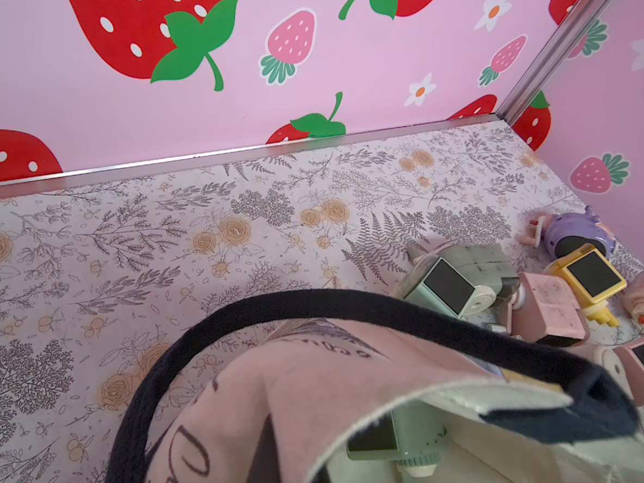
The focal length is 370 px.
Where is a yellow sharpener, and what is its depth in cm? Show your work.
Location: (586, 270)
Endpoints: (578, 300), (613, 268)
Apparent size = √((613 - 578)² + (300 - 268)²) = 47 px
Physical size ≈ 5.5 cm
Distance = focal length × physical size / apparent size = 370 × 5.5 / 47 = 43.3 cm
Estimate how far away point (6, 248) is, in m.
0.385
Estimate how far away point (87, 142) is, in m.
0.435
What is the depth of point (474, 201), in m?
0.570
